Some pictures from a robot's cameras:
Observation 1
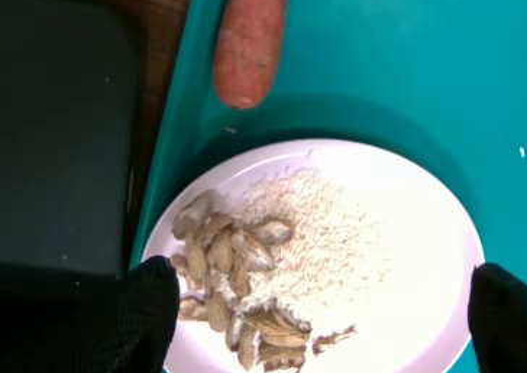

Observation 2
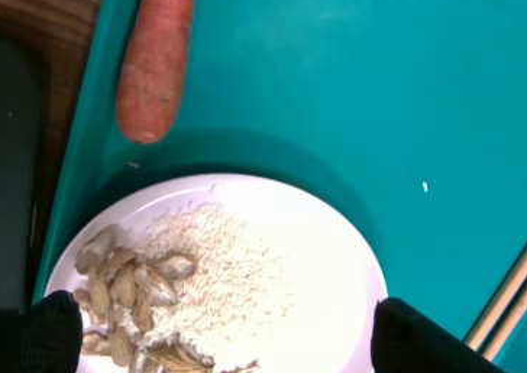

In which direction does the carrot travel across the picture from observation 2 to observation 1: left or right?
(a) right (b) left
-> (a)
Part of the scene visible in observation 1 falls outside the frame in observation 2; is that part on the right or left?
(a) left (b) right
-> (a)
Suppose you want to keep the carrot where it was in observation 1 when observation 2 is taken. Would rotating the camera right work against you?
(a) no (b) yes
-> (b)
